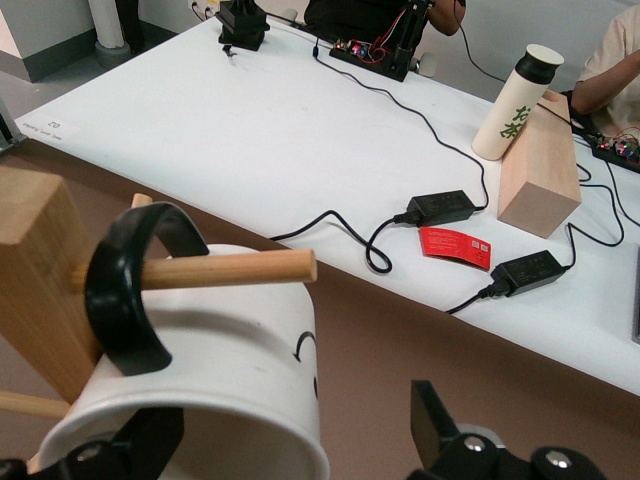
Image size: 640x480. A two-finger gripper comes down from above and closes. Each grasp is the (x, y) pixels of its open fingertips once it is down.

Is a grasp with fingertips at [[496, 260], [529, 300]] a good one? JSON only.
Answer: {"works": true}

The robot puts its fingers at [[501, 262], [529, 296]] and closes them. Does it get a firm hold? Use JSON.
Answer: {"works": true}

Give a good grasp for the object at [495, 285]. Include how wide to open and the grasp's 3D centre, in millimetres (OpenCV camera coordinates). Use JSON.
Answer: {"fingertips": [[504, 255], [539, 300]], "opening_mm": 86, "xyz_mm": [303, 51, 590]}

